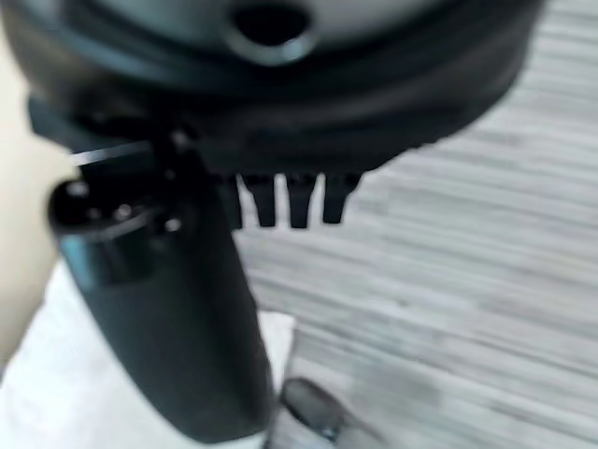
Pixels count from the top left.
Input: I want to know how far the spot at pixel column 112, row 301 is from the camera. Use a full sentence.
Output: The camera is separated from the spot at pixel column 112, row 301 by 2.4 in.
Input: Do you think the spot at pixel column 436, row 138 or the spot at pixel column 362, row 229 is closer to the camera? Use a full sentence.
Output: Looking at the spot at pixel column 436, row 138 and the spot at pixel column 362, row 229, the camera sits closer to the spot at pixel column 436, row 138.
Input: Is the spot at pixel column 447, row 141 in excess of 10 in from the lens? True or false?
Output: true
Input: Depth check: which is nearer the camera, the spot at pixel column 354, row 152 or the spot at pixel column 522, row 302? Use a full sentence.
Output: Measured from the camera, the closer of the spot at pixel column 354, row 152 and the spot at pixel column 522, row 302 is the spot at pixel column 354, row 152.
Input: Estimate depth: the spot at pixel column 162, row 333. Use a full sentence.
Output: The distance from the camera to the spot at pixel column 162, row 333 is 2.6 in.
Input: I'm wondering how far the spot at pixel column 447, row 141 is from the spot at pixel column 436, row 138. Use a full sentence.
Output: distance from the spot at pixel column 436, row 138 to the spot at pixel column 447, row 141 is roughly 26.6 in
Input: Judging from the image, how far is the spot at pixel column 354, row 152 from the spot at pixel column 522, row 302? Use a full sentence.
Output: Measured point to point, the spot at pixel column 354, row 152 and the spot at pixel column 522, row 302 are 23.3 in apart.
